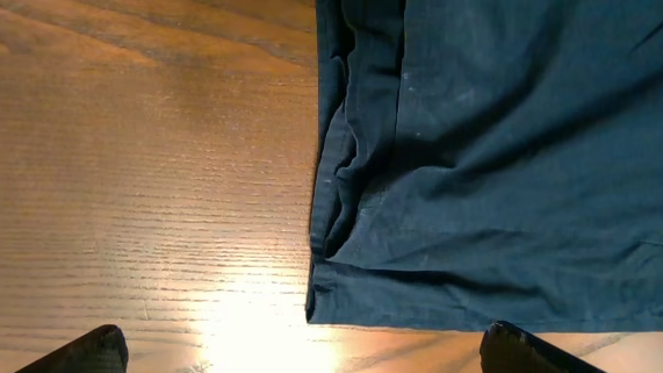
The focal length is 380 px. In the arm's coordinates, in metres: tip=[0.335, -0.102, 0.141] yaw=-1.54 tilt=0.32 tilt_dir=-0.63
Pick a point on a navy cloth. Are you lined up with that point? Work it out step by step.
Navy cloth: pixel (494, 201)
Going straight down, the gripper lands at: (256, 214)
Error right in the picture ~ 0.165 m
Error up in the picture ~ 0.006 m
Picture right, in the arm's axes = (cos(yaw), sin(yaw)) = (cos(-1.54), sin(-1.54)) = (0.031, -1.000)
Picture up, in the arm's axes = (-sin(yaw), cos(yaw)) = (1.000, 0.031)
Move = error right * picture right + error up * picture up = 0.165 * (0.031, -1.000) + 0.006 * (1.000, 0.031) = (0.011, -0.165) m
New position = tip + move = (0.335, -0.102) + (0.011, -0.165) = (0.346, -0.267) m
Length of the move = sqrt(0.011**2 + (-0.165)**2) = 0.165 m
Lined up (within 0.02 m)? 0.165 >= 0.02, so no
